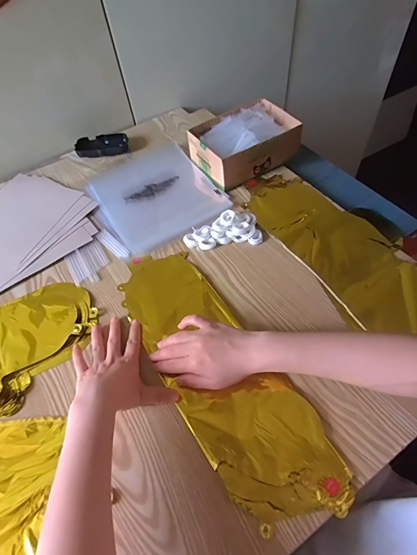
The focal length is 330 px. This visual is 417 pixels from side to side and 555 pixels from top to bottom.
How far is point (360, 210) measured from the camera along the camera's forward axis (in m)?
0.608

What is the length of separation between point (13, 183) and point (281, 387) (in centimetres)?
66.3

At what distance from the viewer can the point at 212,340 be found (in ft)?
1.361

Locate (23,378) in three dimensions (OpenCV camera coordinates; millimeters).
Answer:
(-252, 138, 454)

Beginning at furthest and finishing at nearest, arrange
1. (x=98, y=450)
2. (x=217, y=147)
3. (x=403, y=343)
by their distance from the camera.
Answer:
1. (x=217, y=147)
2. (x=403, y=343)
3. (x=98, y=450)

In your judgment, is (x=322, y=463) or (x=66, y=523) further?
(x=322, y=463)

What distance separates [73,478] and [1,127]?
67.1 centimetres

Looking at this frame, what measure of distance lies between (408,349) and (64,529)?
0.360 metres

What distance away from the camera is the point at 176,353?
16.92 inches

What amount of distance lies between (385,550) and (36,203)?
0.747 meters

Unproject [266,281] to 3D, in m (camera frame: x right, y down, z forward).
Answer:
(0.092, 0.006, 0.524)

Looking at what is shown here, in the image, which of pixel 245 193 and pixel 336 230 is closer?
pixel 336 230

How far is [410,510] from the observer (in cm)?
34.5

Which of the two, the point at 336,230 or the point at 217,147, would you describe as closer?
the point at 336,230

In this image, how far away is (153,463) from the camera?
1.263 feet

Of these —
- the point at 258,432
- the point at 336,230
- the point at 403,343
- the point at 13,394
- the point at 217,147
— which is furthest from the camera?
the point at 217,147

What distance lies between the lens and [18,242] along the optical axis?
606 millimetres

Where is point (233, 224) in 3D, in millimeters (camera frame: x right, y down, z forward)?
(43, -90, 574)

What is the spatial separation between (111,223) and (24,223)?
0.164 meters

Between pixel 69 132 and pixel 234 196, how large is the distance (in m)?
0.403

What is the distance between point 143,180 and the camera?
673mm

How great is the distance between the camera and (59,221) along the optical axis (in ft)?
2.050

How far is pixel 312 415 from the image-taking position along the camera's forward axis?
1.312 feet
